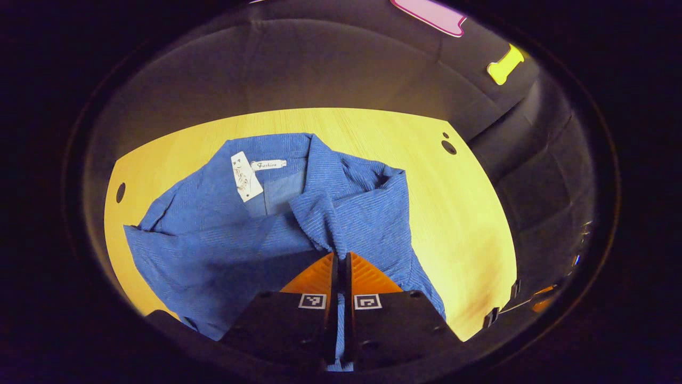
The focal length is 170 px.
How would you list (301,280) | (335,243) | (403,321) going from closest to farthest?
(403,321) → (301,280) → (335,243)

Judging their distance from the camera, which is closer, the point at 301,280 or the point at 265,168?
the point at 301,280

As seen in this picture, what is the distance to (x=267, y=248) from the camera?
0.17m

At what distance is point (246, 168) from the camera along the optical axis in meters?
0.21

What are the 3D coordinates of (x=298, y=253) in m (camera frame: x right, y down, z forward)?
(-0.047, 0.070, 0.172)

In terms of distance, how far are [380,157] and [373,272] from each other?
0.815 ft

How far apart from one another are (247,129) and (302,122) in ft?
0.36

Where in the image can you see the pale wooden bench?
(458, 213)

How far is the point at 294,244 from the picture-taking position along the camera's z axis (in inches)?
6.95

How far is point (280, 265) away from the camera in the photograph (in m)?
0.16

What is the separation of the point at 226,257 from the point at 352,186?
196mm

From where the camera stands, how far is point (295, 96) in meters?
0.26

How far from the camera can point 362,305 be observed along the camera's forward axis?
67 mm

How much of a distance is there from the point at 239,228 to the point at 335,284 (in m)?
0.14

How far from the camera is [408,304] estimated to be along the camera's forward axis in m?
0.06

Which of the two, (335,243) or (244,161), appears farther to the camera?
(244,161)

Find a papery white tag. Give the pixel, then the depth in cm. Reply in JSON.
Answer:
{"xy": [245, 176], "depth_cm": 20.8}

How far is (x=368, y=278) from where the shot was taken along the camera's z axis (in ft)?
0.33

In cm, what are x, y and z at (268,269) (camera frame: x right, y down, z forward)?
(-7.9, 8.9, 15.8)
